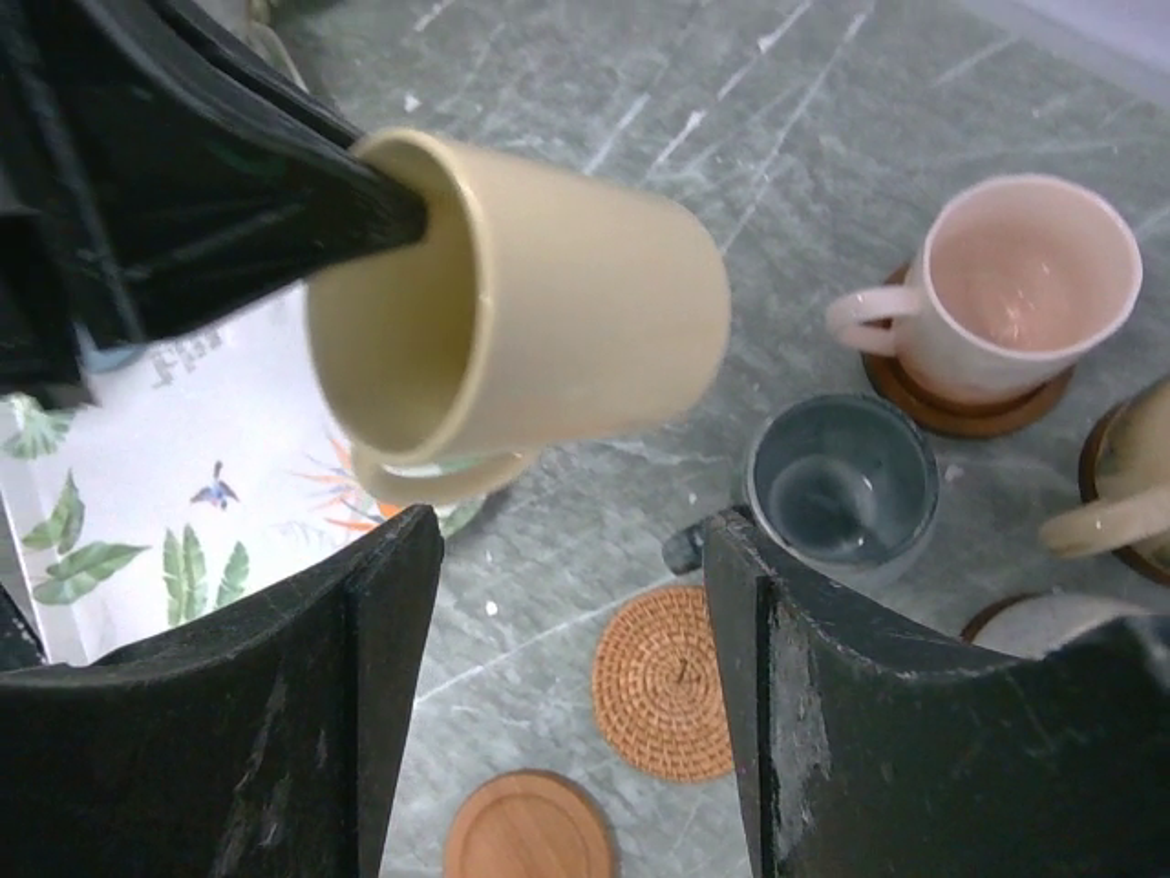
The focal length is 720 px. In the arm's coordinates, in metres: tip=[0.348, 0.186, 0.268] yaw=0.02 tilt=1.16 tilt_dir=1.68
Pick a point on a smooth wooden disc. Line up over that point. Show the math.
Smooth wooden disc: pixel (531, 824)
Going straight down, the gripper lands at: (682, 588)
Offset right in the image ≈ -0.081 m
Offset up in the image ≈ -0.121 m
Image right, in the arm's axes = (cos(yaw), sin(yaw)) = (cos(0.02), sin(0.02)) = (1.000, 0.020)
Image up, in the arm's axes = (-sin(yaw), cos(yaw)) = (-0.020, 1.000)
Move = offset right × image right + offset up × image up = -0.081 × (1.000, 0.020) + (-0.121) × (-0.020, 1.000) = (-0.079, -0.123) m
Target = tip + move = (0.348, 0.186) + (-0.079, -0.123) = (0.269, 0.063) m
Length of the move = √((-0.079)² + (-0.123)²) = 0.146 m
Lined up to begin with (within 0.02 m)? 0.146 ≥ 0.02, so no
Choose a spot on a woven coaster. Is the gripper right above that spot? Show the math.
Woven coaster: pixel (660, 712)
Going straight down, the gripper lands at: (682, 588)
Offset right in the image ≈ -0.012 m
Offset up in the image ≈ -0.065 m
Image right, in the arm's axes = (cos(yaw), sin(yaw)) = (cos(0.02), sin(0.02)) = (1.000, 0.020)
Image up, in the arm's axes = (-sin(yaw), cos(yaw)) = (-0.020, 1.000)
Move = offset right × image right + offset up × image up = -0.012 × (1.000, 0.020) + (-0.065) × (-0.020, 1.000) = (-0.011, -0.065) m
Target = tip + move = (0.348, 0.186) + (-0.011, -0.065) = (0.337, 0.121) m
Length of the move = √((-0.011)² + (-0.065)²) = 0.066 m
Lined up (within 0.02 m)? 0.066 ≥ 0.02, so no
